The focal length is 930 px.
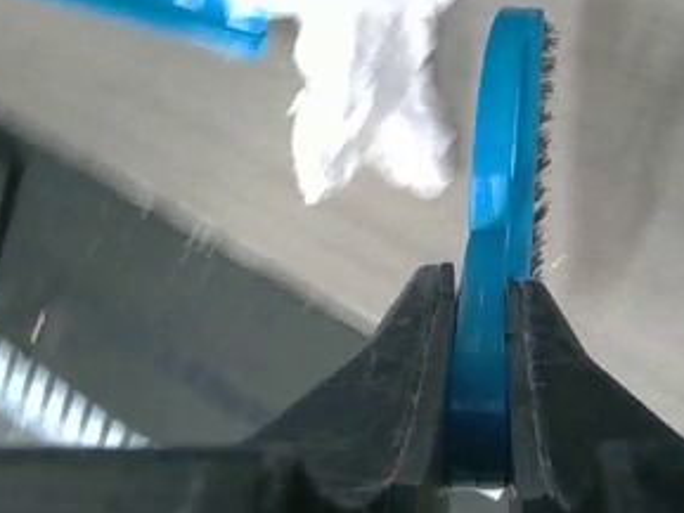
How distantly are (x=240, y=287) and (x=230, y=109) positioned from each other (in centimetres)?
6.8

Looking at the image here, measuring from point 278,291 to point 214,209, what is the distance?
4.0 centimetres

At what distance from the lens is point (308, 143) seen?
30.0 cm

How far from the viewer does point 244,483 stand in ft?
0.133

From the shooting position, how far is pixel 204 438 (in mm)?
399

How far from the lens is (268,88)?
337 millimetres

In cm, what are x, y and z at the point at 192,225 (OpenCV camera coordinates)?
(-5.6, -1.3, 37.2)

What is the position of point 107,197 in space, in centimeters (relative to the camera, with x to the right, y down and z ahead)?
(-9.2, -2.4, 38.8)

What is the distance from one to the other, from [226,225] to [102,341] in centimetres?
8.6

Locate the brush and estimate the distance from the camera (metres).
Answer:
(500,171), 0.158 metres

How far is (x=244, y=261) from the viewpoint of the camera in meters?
0.364

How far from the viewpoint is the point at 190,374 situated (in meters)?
0.393

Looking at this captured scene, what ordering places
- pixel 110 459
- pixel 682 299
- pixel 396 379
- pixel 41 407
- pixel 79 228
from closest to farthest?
pixel 110 459, pixel 396 379, pixel 682 299, pixel 79 228, pixel 41 407

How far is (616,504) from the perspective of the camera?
0.037 meters

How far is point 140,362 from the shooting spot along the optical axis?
0.404m

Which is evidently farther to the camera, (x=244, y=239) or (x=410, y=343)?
(x=244, y=239)

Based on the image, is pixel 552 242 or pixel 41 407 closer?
pixel 552 242

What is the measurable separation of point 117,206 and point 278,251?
0.075 m
